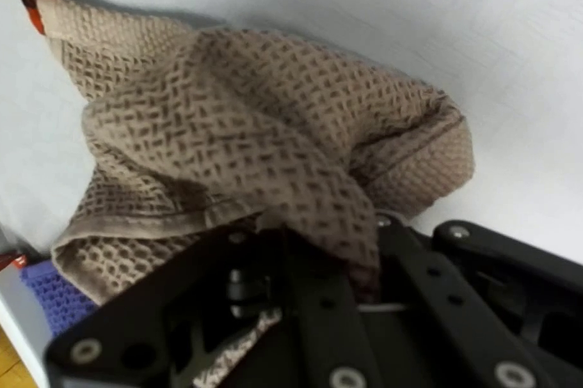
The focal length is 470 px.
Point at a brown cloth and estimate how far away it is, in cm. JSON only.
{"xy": [244, 123], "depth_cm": 12.6}
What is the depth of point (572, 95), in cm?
16.0
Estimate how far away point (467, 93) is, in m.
0.168
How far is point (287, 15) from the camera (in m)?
0.171
